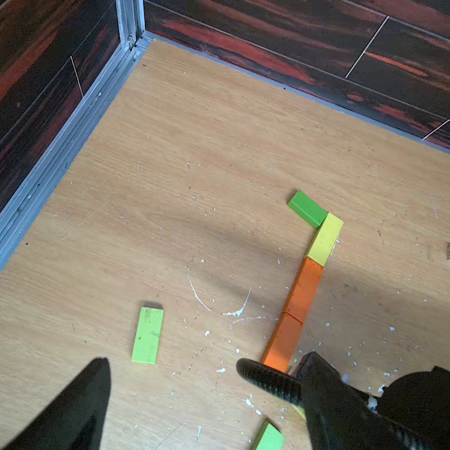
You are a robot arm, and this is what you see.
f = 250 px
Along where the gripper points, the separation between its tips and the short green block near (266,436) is 0.10 meters.
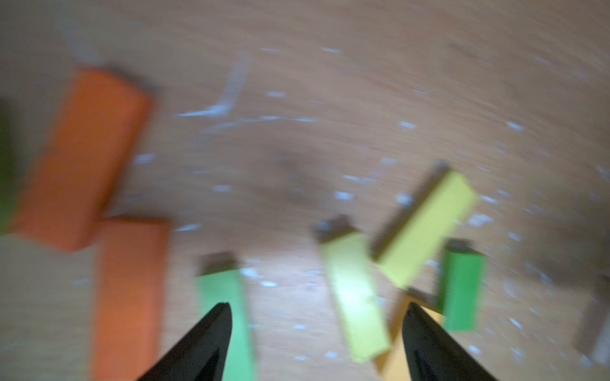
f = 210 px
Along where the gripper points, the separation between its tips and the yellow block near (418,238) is 0.06 meters.
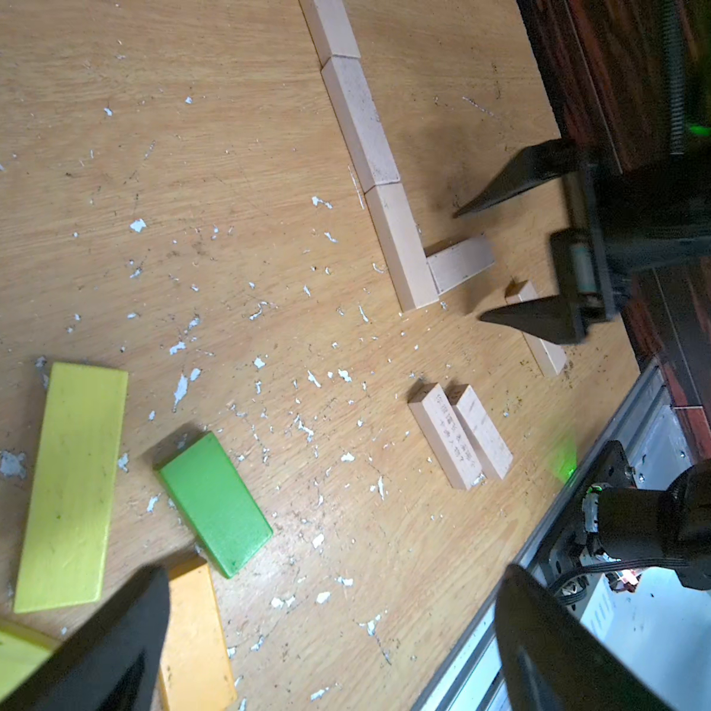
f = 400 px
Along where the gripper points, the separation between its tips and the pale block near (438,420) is 0.18 meters.
